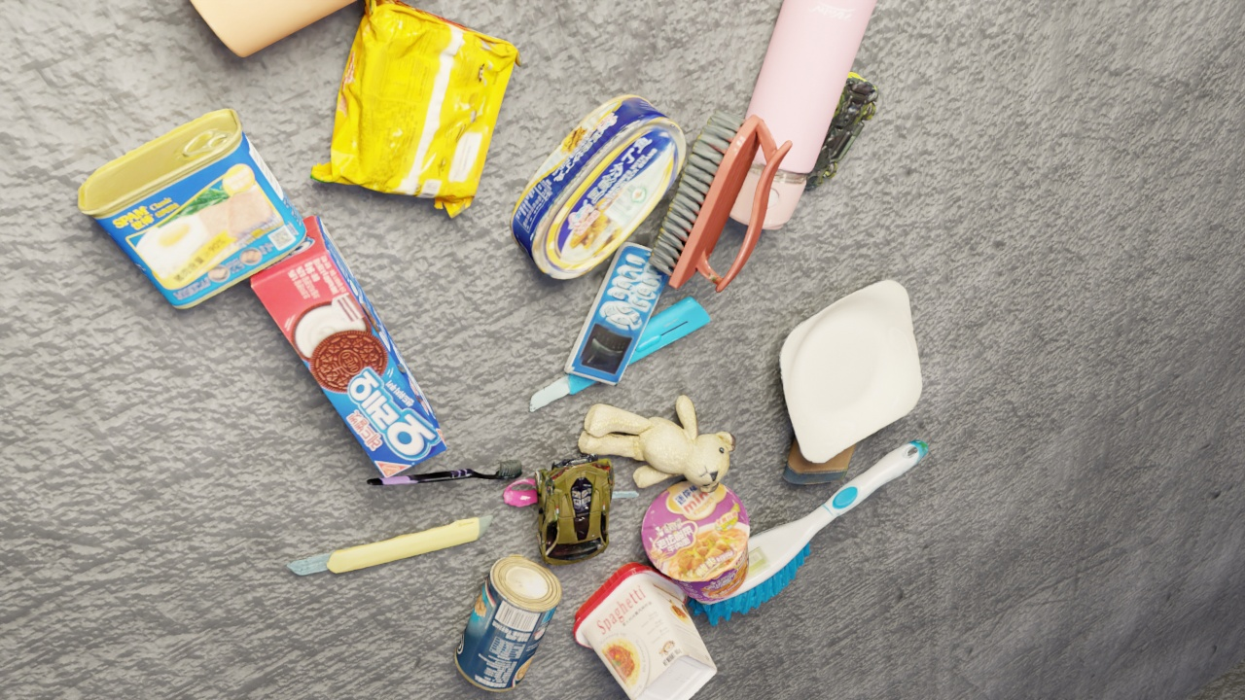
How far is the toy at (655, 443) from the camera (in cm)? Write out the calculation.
Edge pixels: (579, 436), (735, 445)
Actual span across the line of sight ≈ 14.7 cm
Span in the image = sqrt((735 - 579)^2 + (445 - 436)^2) = 156 px
Focal length ≈ 890 px
Distance from the camera = focal length * actual span / span in the image = 890 * 14.7 / 156 = 83.9 cm
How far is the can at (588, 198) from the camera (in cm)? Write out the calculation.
Edge pixels: (663, 113), (531, 258)
Actual span across the line of sight ≈ 14.8 cm
Span in the image = sqrt((663 - 531)^2 + (258 - 113)^2) = 196 px
Distance from the camera = focal length * actual span / span in the image = 890 * 14.8 / 196 = 67.2 cm
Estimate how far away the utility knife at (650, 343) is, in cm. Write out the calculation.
Edge pixels: (528, 405), (704, 307)
Actual span across the line of sight ≈ 17.8 cm
Span in the image = sqrt((704 - 528)^2 + (405 - 307)^2) = 201 px
Distance from the camera = focal length * actual span / span in the image = 890 * 17.8 / 201 = 78.8 cm
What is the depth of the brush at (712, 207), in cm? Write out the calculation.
Edge pixels: (749, 116), (685, 282)
Actual span across the line of sight ≈ 13.6 cm
Span in the image = sqrt((749 - 685)^2 + (282 - 116)^2) = 178 px
Distance from the camera = focal length * actual span / span in the image = 890 * 13.6 / 178 = 68.0 cm
